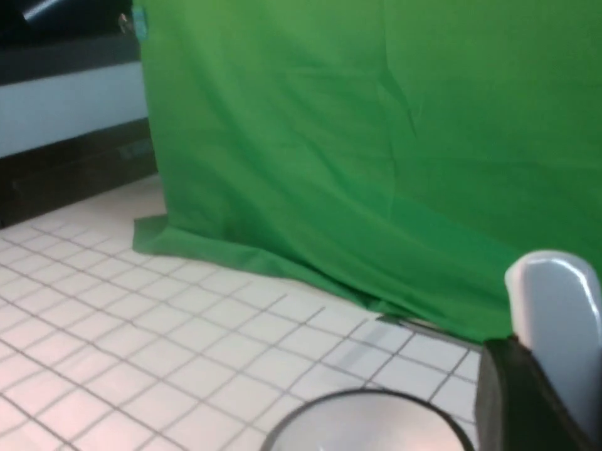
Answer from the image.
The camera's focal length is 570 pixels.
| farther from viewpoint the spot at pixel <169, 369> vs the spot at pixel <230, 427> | the spot at pixel <169, 369> |
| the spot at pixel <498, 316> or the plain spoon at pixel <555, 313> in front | the plain spoon at pixel <555, 313> |
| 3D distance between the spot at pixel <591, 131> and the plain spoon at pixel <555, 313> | 11.7 inches |
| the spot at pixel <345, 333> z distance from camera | 19.3 inches |
